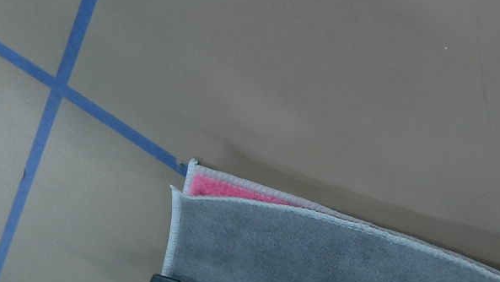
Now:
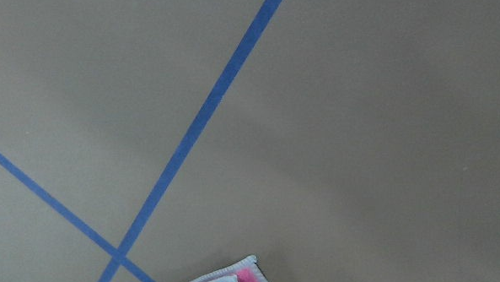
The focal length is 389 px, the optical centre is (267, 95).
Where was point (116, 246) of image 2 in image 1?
[54, 73]
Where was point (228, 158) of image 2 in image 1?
out of view
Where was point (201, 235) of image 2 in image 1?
[153, 38]
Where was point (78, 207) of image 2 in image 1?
[2, 31]
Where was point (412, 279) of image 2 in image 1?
[418, 45]
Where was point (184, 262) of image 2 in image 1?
[137, 79]
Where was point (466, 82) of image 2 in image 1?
out of view
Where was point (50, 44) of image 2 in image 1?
out of view
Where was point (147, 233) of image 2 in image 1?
[89, 49]
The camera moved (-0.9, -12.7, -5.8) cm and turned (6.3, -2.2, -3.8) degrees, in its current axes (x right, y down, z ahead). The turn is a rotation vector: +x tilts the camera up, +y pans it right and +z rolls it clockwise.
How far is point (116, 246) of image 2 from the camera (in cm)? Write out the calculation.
In image 1: (54, 73)
Lens distortion: small
With the camera's turn undone = (54, 73) rotated by (-6.3, 2.2, 3.8) degrees = (74, 103)
Disparity in y = 103 - 246 = -143 px
Pixels from centre = 103 - 95 = 8 px
Depth = (focal length * move down - pixels from centre * move ahead) / disparity = (389 * (-12.7) - 8 * (-5.8)) / (-143) = (-4940.3 - (-46.4)) / (-143) = -4893.9 / (-143) = 34.2 cm
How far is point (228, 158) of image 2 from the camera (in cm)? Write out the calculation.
In image 1: out of view, so can't triangulate
Estimated depth ~ 29.6 cm
